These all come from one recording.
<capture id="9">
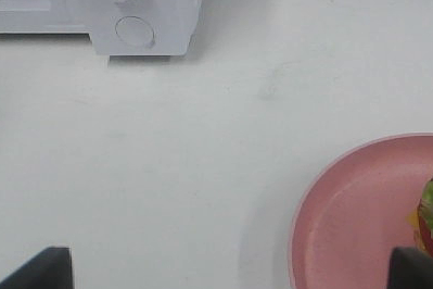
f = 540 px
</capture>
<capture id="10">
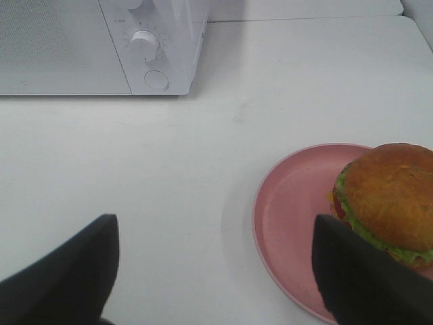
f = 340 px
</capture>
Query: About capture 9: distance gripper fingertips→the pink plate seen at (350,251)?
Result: Around 277 millimeters
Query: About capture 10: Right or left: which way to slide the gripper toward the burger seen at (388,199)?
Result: Right
